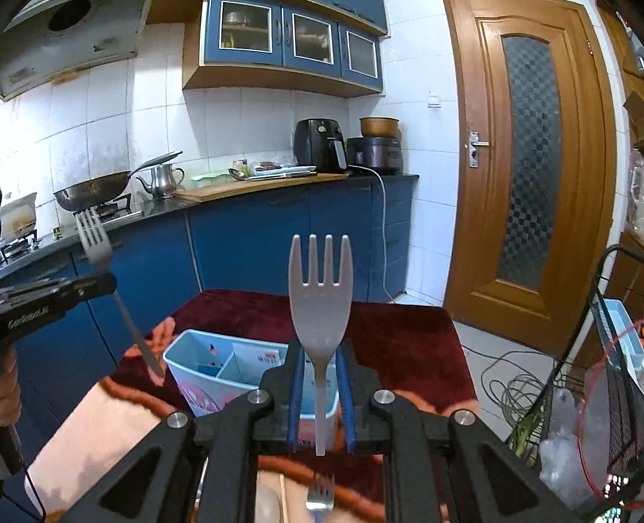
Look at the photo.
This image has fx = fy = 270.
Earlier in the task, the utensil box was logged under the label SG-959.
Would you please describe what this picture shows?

A black gripper holds a fork upright in a kitchen with blue cabinets, white wall tiles and a wooden door, with a light blue divided box on a patterned blanket behind it.

From this vantage point, how far off is the light blue divided utensil box at (213,364) in centimetres? Digits only.

30.0

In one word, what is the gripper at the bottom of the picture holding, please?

Fork

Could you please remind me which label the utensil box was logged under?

The utensil box was logged under the label SG-959.

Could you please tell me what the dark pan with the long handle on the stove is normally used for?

It is normally used for frying or cooking food on a stove.

